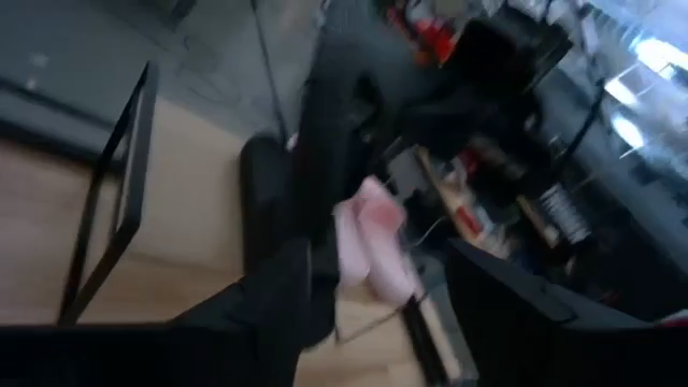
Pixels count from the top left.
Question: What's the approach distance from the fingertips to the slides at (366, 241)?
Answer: around 0.332 m

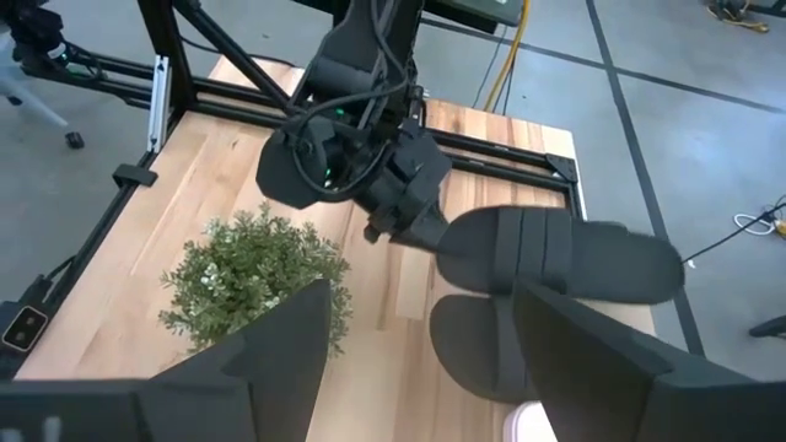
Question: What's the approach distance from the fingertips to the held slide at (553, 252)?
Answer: around 0.287 m

